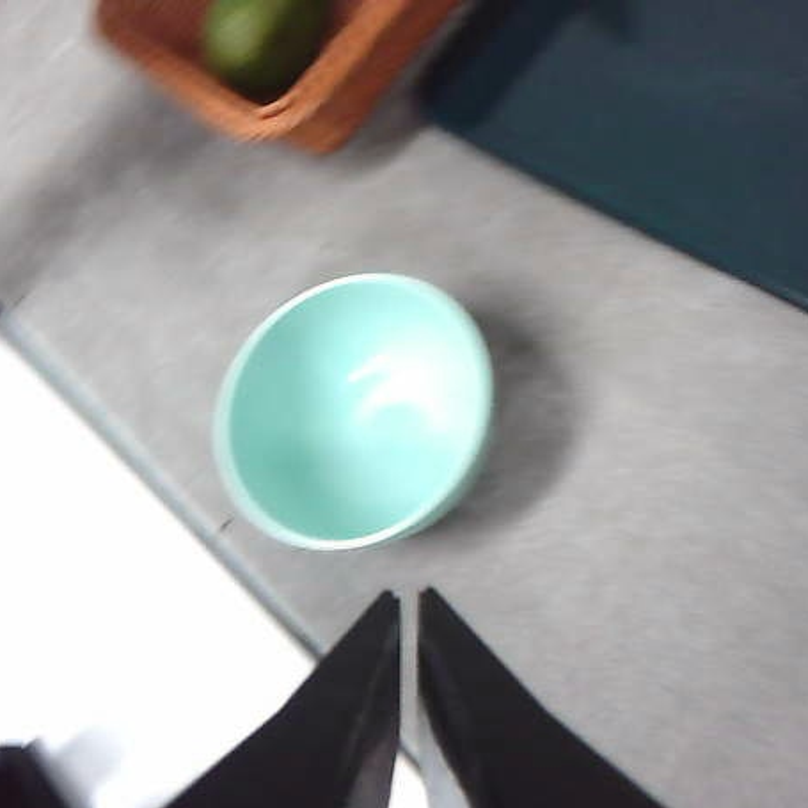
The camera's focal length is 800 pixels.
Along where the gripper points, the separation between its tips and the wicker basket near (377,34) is 12.6 inches.
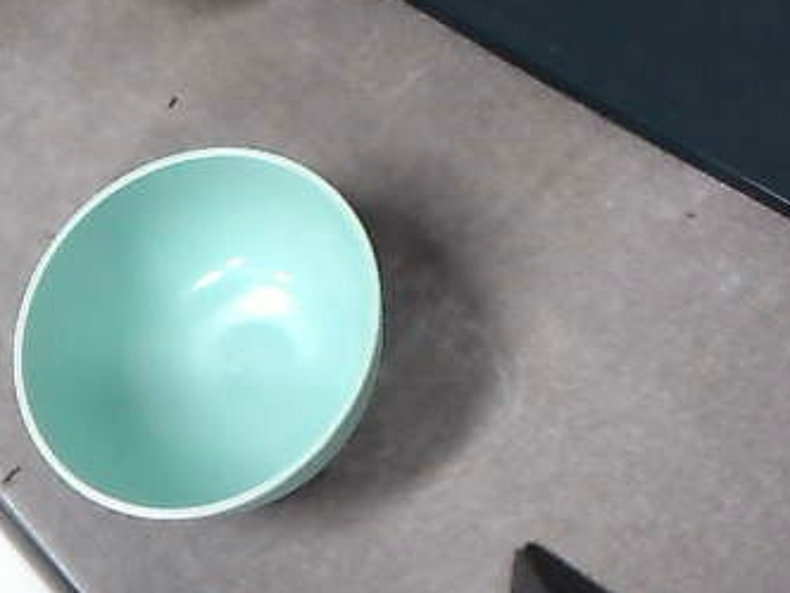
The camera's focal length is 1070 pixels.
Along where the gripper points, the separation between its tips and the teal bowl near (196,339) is 9.9 inches.
